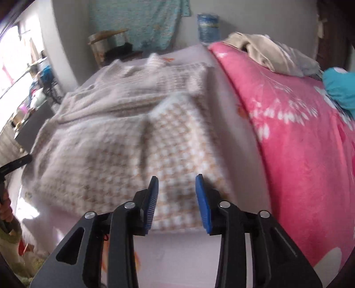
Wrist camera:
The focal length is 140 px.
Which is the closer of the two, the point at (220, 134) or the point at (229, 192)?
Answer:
point at (229, 192)
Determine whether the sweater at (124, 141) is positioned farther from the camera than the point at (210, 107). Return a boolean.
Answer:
false
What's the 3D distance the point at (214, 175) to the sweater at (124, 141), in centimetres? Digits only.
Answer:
11.5
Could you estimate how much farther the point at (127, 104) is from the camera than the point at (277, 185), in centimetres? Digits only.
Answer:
8.6
